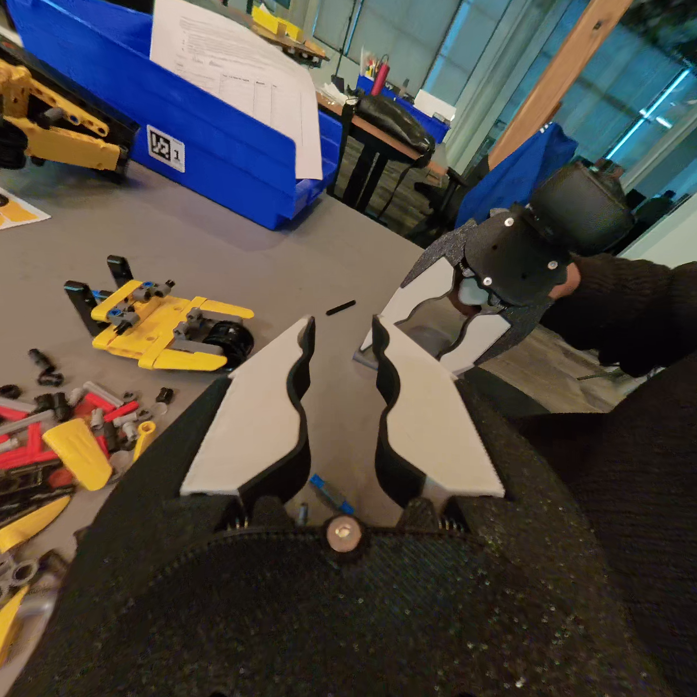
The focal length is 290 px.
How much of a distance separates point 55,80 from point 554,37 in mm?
6576

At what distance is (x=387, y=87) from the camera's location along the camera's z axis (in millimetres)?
2041

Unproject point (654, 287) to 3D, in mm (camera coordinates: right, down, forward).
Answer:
(280, -56, 268)

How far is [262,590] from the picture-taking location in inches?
1.78

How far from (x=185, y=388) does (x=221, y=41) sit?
51.8 centimetres

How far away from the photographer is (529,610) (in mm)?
43

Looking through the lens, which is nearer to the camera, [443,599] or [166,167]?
[443,599]

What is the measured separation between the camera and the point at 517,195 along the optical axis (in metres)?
1.516

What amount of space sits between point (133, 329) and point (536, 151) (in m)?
1.897

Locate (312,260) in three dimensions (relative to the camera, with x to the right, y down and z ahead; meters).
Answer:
(-0.044, -0.105, 0.351)

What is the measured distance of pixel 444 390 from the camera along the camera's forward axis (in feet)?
0.295

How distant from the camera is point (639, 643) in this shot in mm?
130

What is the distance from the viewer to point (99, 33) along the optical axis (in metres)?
0.254

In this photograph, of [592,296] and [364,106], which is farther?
[364,106]

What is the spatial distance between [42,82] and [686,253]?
330.2 centimetres

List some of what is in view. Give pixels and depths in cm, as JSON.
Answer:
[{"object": "blue bin", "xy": [188, 124], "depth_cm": 29.3}, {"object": "larger yellow model", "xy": [49, 128], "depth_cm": 22.3}, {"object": "black wheel", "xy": [234, 342], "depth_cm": 19.1}, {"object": "table", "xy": [226, 233], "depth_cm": 31.6}, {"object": "paper sheet", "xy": [241, 79], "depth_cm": 40.9}]

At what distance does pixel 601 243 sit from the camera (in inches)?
5.37

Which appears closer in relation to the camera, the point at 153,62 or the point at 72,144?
the point at 72,144
